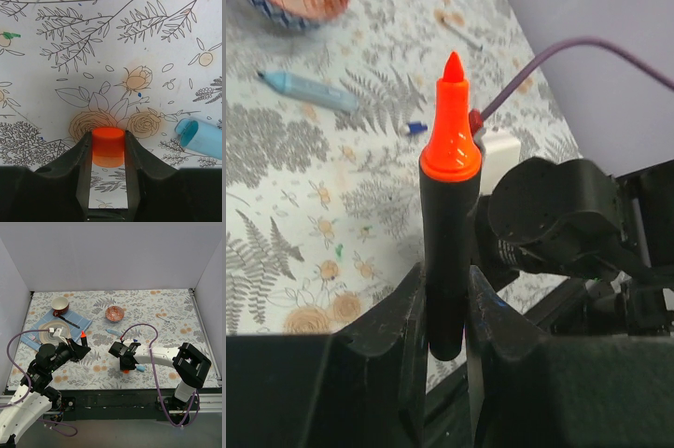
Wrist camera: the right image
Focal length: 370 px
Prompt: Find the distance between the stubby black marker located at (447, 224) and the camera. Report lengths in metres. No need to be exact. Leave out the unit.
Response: 0.10

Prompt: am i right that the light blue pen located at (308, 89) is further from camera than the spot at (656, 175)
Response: yes

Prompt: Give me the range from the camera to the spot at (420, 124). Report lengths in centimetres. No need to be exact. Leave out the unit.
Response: 47

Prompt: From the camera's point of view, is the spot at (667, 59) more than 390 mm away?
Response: yes

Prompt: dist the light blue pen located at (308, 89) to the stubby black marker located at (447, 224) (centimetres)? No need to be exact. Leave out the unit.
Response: 35

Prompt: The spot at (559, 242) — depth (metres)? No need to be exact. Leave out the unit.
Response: 0.23

